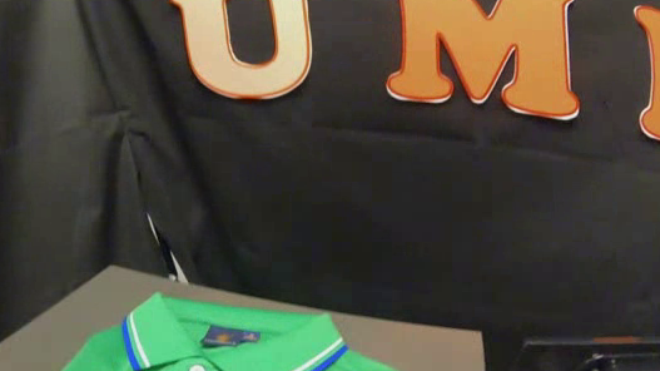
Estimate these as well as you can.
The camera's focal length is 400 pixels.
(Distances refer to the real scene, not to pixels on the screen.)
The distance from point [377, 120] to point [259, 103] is 245mm.
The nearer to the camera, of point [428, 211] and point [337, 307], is point [428, 211].
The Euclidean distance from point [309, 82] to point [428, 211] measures 375mm.
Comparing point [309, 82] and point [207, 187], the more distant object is point [207, 187].
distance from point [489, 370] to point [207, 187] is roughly 896mm
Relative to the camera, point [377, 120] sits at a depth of 779mm.
